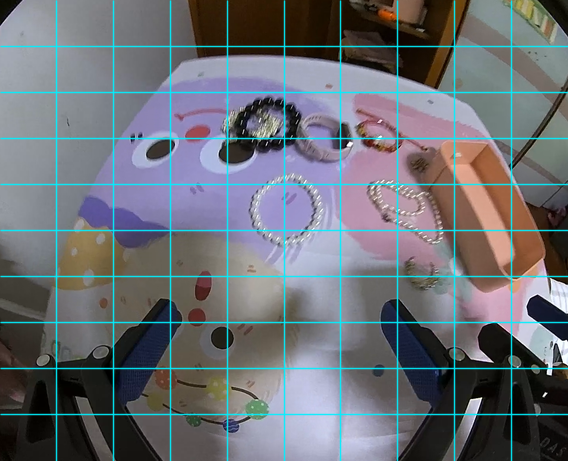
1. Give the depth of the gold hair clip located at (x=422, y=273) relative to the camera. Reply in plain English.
The distance between the lens and the gold hair clip located at (x=422, y=273) is 20.3 cm.
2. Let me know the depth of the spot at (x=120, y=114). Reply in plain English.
Along the camera's viewing axis, the spot at (x=120, y=114) is 77.2 cm out.
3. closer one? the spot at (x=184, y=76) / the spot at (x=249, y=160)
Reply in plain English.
For the spot at (x=184, y=76) versus the spot at (x=249, y=160), closer to the camera is the spot at (x=249, y=160).
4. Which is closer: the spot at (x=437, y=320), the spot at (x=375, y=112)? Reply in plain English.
Depth-wise, of the spot at (x=437, y=320) and the spot at (x=375, y=112), the nearer is the spot at (x=437, y=320).
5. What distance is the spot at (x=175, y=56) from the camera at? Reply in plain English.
Measured from the camera, the spot at (x=175, y=56) is 103.3 cm away.
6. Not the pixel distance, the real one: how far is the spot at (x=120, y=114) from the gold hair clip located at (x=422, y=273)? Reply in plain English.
Measured point to point, the spot at (x=120, y=114) and the gold hair clip located at (x=422, y=273) are 113.8 cm apart.
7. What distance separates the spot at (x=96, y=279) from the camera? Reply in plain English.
In this image, the depth of the spot at (x=96, y=279) is roughly 18.5 cm.
